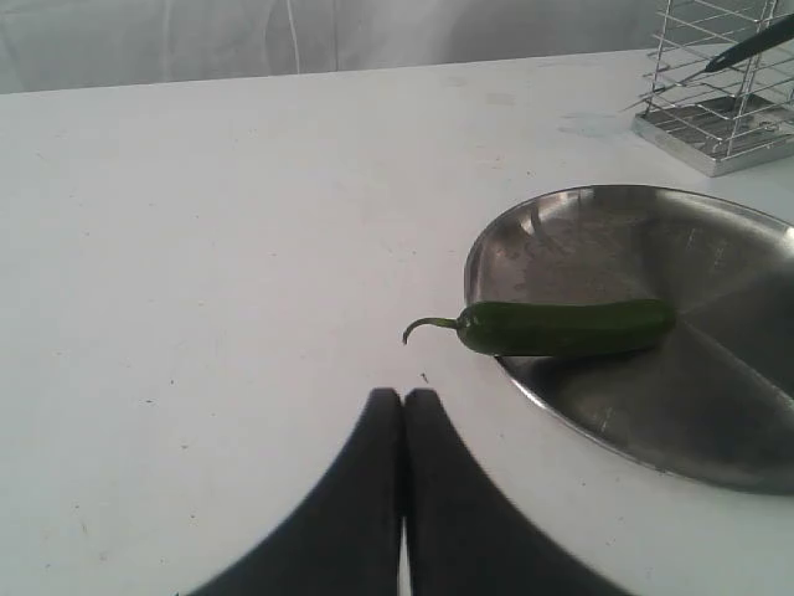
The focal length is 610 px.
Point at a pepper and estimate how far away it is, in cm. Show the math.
Pixel: (565, 327)
Endpoints: (404, 331), (670, 327)
Span in pixels = √((670 - 404)² + (331 - 327)²) = 266 px
True span ≈ 14.7 cm
Depth = focal length · true span / span in pixels = 610 · 14.7 / 266 = 33.7 cm
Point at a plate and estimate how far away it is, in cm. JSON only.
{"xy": [695, 396], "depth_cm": 31.8}
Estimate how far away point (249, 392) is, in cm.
32.0
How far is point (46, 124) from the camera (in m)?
0.595
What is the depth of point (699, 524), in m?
0.264
